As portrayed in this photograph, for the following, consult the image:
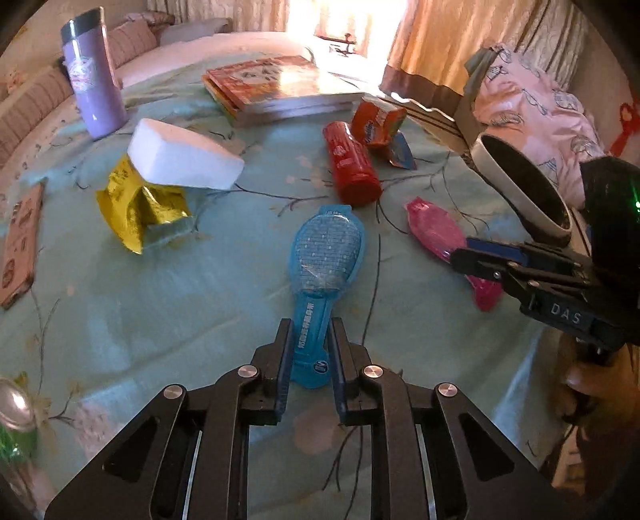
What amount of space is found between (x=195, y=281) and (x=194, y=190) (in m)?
0.080

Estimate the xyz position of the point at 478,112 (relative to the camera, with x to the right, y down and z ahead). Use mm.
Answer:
(989, -876, 975)

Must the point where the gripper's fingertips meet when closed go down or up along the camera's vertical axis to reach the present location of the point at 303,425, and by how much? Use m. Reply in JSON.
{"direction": "down", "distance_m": 0.049}

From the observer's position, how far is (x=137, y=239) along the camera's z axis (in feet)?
0.428

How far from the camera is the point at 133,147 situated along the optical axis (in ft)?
0.382

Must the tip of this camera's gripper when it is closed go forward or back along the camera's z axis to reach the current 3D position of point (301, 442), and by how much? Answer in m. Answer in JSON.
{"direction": "back", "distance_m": 0.027}

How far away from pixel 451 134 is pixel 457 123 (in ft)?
0.610

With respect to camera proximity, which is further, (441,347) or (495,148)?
(495,148)

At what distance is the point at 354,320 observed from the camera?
0.460ft

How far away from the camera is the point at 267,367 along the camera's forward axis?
8.2cm

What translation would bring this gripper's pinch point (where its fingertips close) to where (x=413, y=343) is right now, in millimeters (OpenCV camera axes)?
(64, 14, 4)

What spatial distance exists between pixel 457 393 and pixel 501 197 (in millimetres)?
259

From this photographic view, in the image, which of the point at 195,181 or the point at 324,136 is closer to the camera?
the point at 195,181

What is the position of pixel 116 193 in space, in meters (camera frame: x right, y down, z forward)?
(-0.130, -0.047, 0.125)

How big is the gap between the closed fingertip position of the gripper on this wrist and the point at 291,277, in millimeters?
29

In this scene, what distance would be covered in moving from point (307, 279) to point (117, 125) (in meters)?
0.328

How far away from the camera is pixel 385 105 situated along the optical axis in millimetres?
276

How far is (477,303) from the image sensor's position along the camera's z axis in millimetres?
151

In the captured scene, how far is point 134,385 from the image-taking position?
0.103 meters

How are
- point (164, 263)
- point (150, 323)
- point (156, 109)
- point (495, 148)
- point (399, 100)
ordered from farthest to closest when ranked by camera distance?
point (399, 100) → point (495, 148) → point (156, 109) → point (164, 263) → point (150, 323)

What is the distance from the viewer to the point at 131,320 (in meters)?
0.122

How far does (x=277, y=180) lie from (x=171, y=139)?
0.311 ft

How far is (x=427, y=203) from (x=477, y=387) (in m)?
0.142

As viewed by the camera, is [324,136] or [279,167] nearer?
[279,167]

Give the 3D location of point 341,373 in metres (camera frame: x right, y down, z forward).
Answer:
(0.011, 0.038, 0.079)

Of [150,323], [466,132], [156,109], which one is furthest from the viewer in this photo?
[466,132]

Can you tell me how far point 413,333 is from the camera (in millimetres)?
139
